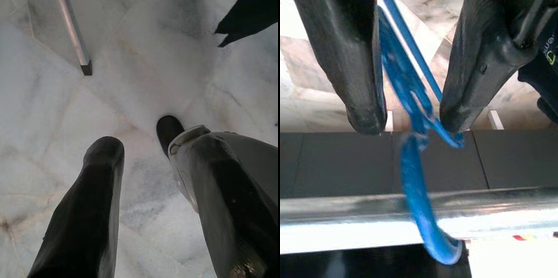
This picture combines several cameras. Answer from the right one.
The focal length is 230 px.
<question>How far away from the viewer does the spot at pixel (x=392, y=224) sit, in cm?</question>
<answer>9.5</answer>
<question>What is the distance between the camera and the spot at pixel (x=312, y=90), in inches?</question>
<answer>42.4</answer>
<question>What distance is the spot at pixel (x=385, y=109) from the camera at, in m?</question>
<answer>0.096</answer>
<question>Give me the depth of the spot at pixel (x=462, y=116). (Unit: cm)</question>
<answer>8.7</answer>
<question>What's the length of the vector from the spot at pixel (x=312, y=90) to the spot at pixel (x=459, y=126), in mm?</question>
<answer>1137</answer>
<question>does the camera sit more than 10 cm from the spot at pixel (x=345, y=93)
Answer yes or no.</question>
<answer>no</answer>
